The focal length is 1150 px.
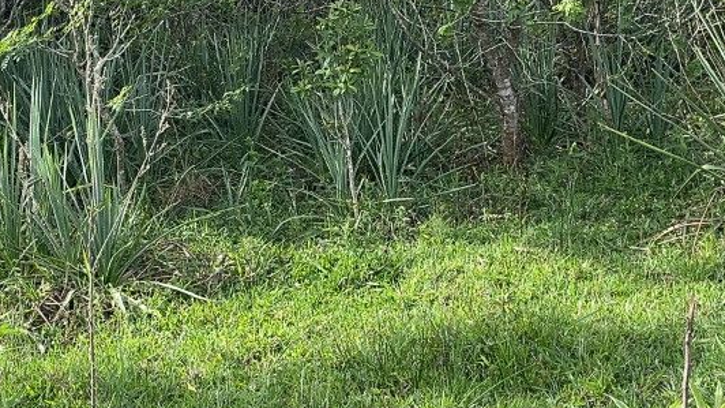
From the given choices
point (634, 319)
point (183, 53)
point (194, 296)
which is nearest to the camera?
point (634, 319)

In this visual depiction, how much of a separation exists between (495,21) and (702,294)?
2288 mm

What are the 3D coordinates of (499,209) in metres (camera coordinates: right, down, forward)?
(0.73, 0.03, 6.16)

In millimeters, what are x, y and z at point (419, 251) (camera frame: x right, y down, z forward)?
(271, 228, 5573)

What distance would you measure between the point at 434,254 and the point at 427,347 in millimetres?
1297

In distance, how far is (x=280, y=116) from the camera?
7.37 m

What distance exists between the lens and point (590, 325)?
14.2 feet

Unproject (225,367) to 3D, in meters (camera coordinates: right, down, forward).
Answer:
(-0.51, 0.61, 4.33)

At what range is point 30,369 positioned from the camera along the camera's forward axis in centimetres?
442

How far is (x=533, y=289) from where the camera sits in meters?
4.88

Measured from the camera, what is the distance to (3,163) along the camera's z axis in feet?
18.3

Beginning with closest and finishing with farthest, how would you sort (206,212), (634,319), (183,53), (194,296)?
1. (634,319)
2. (194,296)
3. (206,212)
4. (183,53)

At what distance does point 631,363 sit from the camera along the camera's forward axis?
399cm

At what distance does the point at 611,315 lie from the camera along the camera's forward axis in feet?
14.5

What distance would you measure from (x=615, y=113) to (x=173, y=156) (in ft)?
8.80

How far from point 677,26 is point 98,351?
4.21 meters

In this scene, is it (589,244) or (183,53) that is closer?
(589,244)

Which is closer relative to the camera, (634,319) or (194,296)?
(634,319)

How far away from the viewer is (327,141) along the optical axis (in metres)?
6.53

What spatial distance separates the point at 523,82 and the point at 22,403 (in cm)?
385

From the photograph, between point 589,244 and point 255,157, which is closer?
point 589,244

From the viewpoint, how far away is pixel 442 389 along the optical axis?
3948 millimetres

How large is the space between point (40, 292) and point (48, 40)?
204 cm
